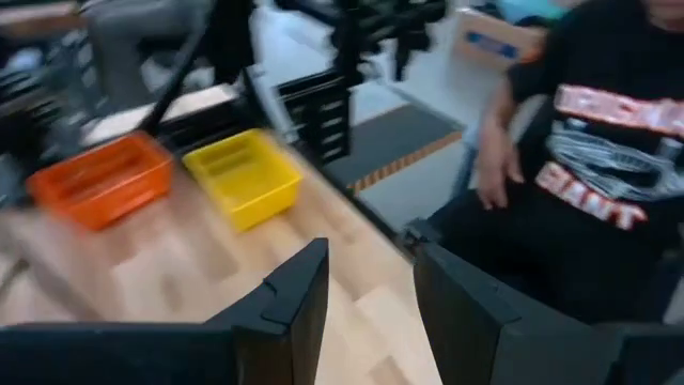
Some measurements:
<question>Camera distance of point <183, 151>?</question>
<answer>58.5cm</answer>
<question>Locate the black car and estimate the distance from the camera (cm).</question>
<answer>Not in frame</answer>
